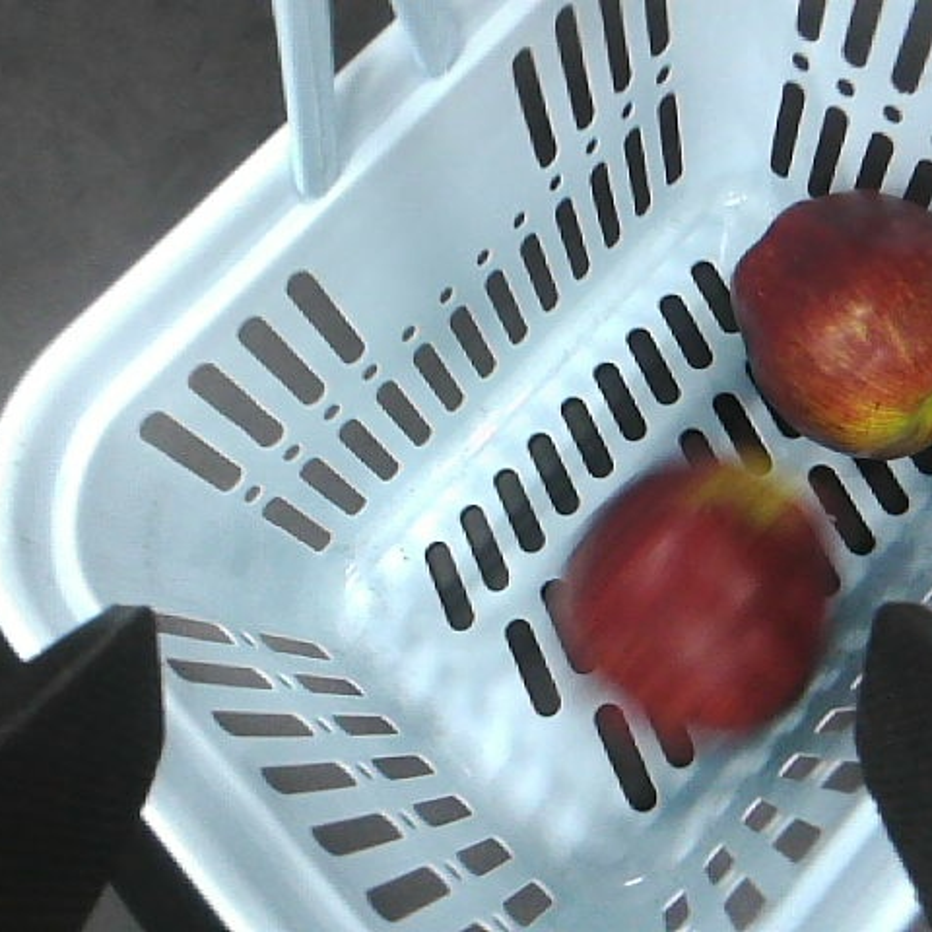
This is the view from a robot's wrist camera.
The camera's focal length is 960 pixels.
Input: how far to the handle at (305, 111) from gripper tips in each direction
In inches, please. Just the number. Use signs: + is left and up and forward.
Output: (1.7, 2.4, 4.4)
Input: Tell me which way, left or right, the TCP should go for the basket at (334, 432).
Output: left
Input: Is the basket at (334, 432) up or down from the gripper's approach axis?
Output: down
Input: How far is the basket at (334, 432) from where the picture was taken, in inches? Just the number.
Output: 11.3
